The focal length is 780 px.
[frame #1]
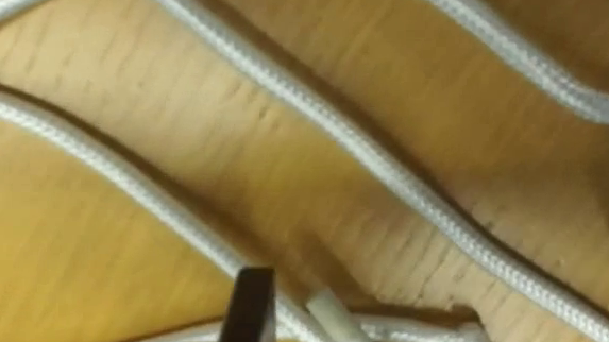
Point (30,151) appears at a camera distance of 7.2 inches.
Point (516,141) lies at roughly 6.9 inches from the camera.
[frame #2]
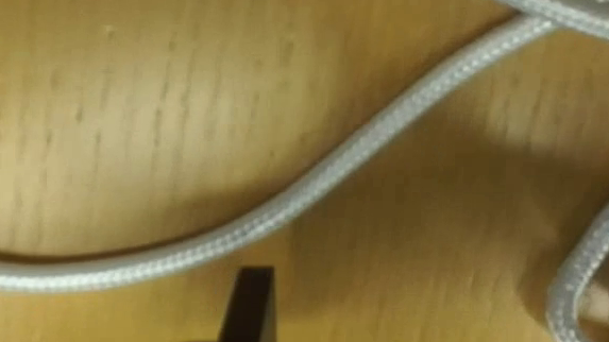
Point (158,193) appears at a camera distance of 6.6 inches.
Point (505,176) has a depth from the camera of 6.5 inches.
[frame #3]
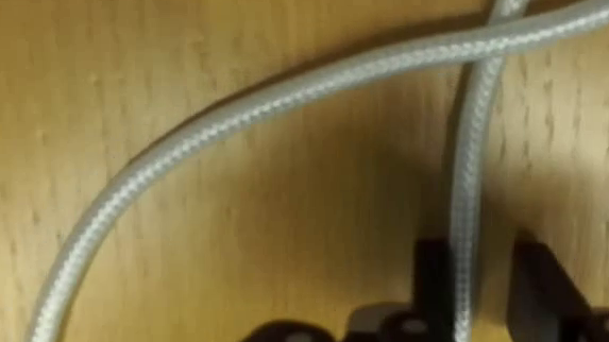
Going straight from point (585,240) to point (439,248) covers 1.3 inches.
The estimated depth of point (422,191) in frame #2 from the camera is 6.6 inches.
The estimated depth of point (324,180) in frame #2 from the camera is 6.5 inches.
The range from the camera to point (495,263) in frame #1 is 7.2 inches.
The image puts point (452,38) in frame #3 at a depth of 6.1 inches.
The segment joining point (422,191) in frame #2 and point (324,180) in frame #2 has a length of 0.8 inches.
